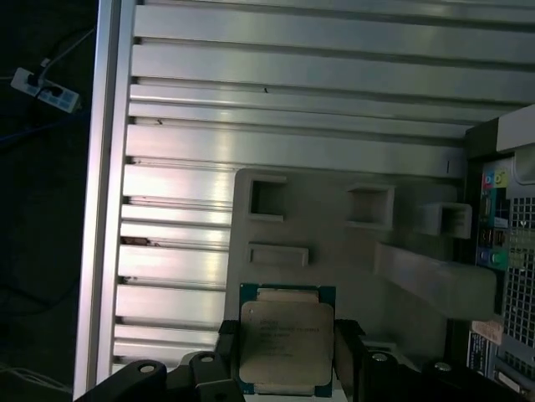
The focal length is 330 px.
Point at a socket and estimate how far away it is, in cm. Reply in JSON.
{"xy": [68, 100], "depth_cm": 113.2}
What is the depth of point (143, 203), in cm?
32.8
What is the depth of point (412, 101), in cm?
32.8
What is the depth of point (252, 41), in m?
0.327
